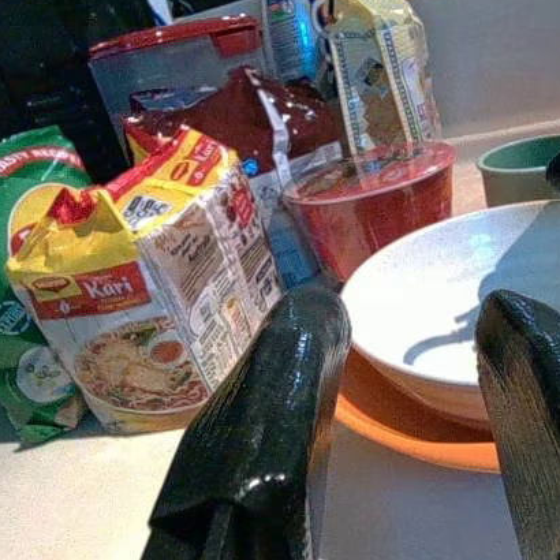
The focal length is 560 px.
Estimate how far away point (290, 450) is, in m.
0.061
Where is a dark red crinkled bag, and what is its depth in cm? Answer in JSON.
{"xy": [230, 109], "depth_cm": 42.0}
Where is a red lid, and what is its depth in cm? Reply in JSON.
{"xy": [175, 34], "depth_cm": 45.4}
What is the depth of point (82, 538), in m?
0.258
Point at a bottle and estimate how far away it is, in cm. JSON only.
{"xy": [283, 7], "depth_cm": 53.0}
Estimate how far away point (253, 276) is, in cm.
37.0
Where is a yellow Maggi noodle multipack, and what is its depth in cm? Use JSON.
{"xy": [141, 308], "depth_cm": 28.2}
